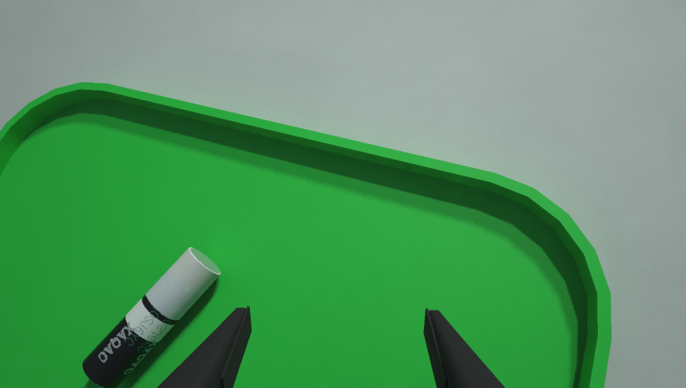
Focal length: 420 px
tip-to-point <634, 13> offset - 11.0 cm right, then 7.7 cm up, then 8.3 cm forward
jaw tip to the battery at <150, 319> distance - 6.7 cm
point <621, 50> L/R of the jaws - Right
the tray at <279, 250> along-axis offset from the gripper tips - 4.2 cm
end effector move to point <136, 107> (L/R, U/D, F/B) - 8.9 cm left, then 4.0 cm up, then 9.0 cm forward
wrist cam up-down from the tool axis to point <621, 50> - 6.4 cm up
